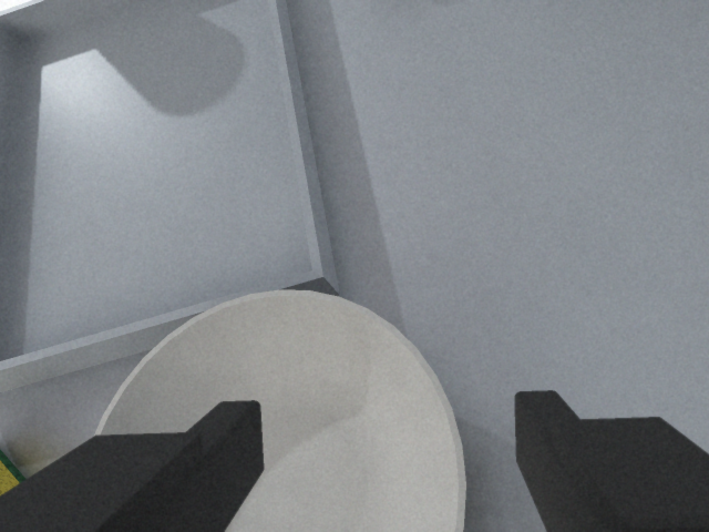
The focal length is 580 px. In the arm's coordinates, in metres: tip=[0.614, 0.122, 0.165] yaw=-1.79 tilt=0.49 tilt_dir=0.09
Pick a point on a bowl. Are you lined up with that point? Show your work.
Bowl: pixel (320, 412)
Going straight down, the gripper lands at: (437, 459)
Gap right in the image ≈ -0.060 m
Gap up in the image ≈ 0.027 m
Image right, in the arm's axes = (cos(yaw), sin(yaw)) = (cos(-1.79), sin(-1.79)) = (-0.217, -0.976)
Image up, in the arm's axes = (-sin(yaw), cos(yaw)) = (0.976, -0.217)
Move = gap right × image right + gap up × image up = -0.060 × (-0.217, -0.976) + 0.027 × (0.976, -0.217) = (0.039, 0.053) m
Target = tip + move = (0.614, 0.122) + (0.039, 0.053) = (0.653, 0.175) m
Length of the move = √(0.039² + 0.053²) = 0.066 m
Lined up (within 0.02 m)? 0.066 ≥ 0.02, so no
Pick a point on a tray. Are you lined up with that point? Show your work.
Tray: pixel (127, 183)
Going straight down, the gripper lands at: (437, 459)
Gap right in the image ≈ -0.193 m
Gap up in the image ≈ 0.178 m
Image right, in the arm's axes = (cos(yaw), sin(yaw)) = (cos(-1.79), sin(-1.79)) = (-0.217, -0.976)
Image up, in the arm's axes = (-sin(yaw), cos(yaw)) = (0.976, -0.217)
Move = gap right × image right + gap up × image up = -0.193 × (-0.217, -0.976) + 0.178 × (0.976, -0.217) = (0.216, 0.150) m
Target = tip + move = (0.614, 0.122) + (0.216, 0.150) = (0.830, 0.272) m
Length of the move = √(0.216² + 0.150²) = 0.263 m
Lined up (within 0.02 m)? 0.263 ≥ 0.02, so no
